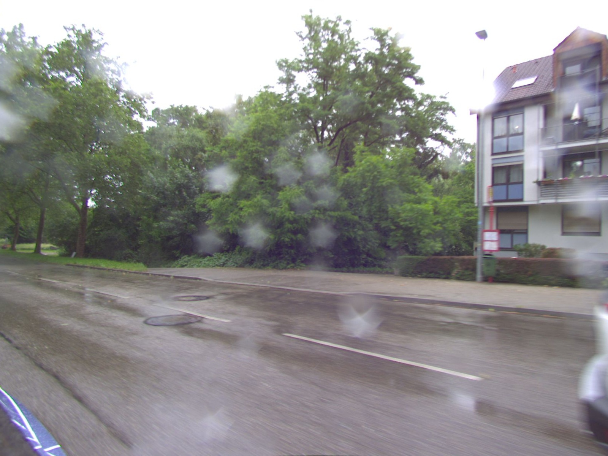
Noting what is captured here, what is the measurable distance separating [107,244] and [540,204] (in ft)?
137

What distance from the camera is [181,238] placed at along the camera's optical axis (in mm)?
26614

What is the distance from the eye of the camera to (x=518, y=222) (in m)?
21.3

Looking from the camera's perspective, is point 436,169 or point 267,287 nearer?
point 267,287

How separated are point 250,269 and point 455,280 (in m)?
10.8

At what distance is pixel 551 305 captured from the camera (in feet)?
28.7

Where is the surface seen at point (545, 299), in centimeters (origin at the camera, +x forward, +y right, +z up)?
(940, 617, -178)

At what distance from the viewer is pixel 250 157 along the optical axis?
19906 millimetres

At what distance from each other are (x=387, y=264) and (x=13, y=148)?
29839mm

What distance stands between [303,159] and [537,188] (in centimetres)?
1265

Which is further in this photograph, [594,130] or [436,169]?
[436,169]

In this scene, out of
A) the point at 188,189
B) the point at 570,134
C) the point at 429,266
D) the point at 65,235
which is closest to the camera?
the point at 429,266

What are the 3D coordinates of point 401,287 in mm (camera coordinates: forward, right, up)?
(12135, 3170, -1872)

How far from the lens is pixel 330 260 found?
21.6 m

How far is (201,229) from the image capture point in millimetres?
27180

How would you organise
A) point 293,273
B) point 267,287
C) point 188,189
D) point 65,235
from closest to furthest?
point 267,287 → point 293,273 → point 188,189 → point 65,235

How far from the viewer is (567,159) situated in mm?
19718

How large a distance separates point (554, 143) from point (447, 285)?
43.0 feet

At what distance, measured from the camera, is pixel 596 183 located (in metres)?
17.6

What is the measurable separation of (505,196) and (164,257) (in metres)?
24.3

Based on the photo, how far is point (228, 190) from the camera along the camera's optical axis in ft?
84.7

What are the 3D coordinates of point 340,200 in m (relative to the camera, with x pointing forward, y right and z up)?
(19.18, 1.87, 1.37)

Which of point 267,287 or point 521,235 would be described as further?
point 521,235
